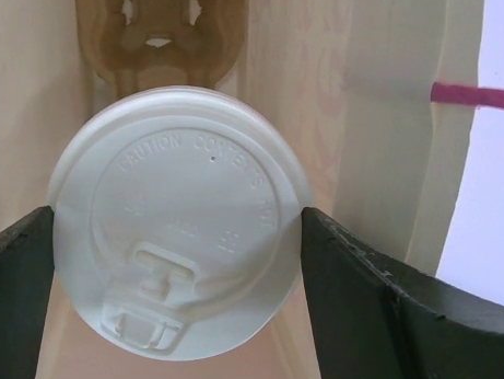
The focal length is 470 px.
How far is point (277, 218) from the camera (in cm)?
14.0
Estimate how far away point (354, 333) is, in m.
0.098
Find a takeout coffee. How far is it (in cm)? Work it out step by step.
Position in the image: (179, 181)
Opposite edges: (179, 87), (179, 360)
Span in the image = 360 − 87 = 273 px
True span ≈ 8.3 cm
Depth = focal length × true span / span in the image = 470 × 8.3 / 273 = 14.3 cm
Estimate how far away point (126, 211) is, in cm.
14.2
